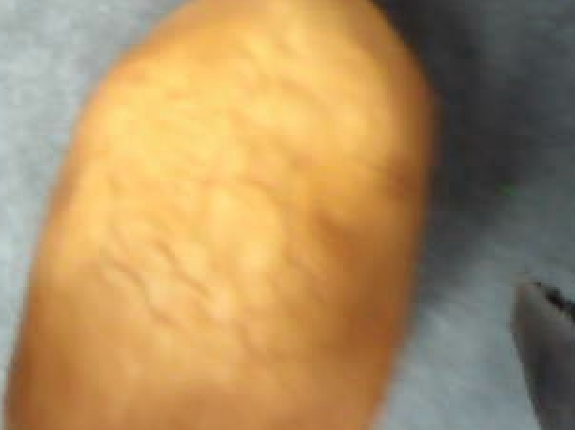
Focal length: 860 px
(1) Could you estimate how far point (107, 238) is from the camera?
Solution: 4.4 inches
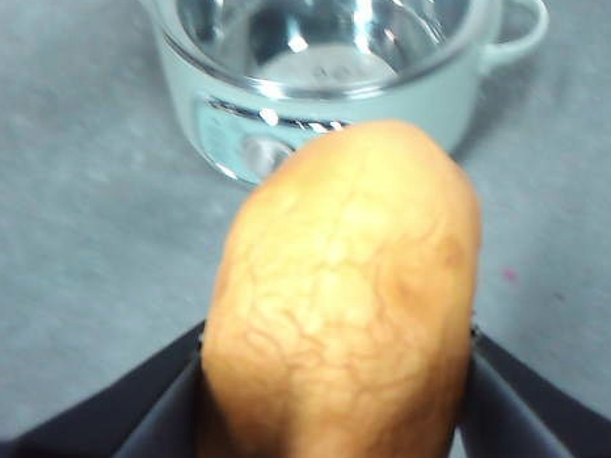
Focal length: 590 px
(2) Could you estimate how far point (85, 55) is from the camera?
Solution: 21.9 inches
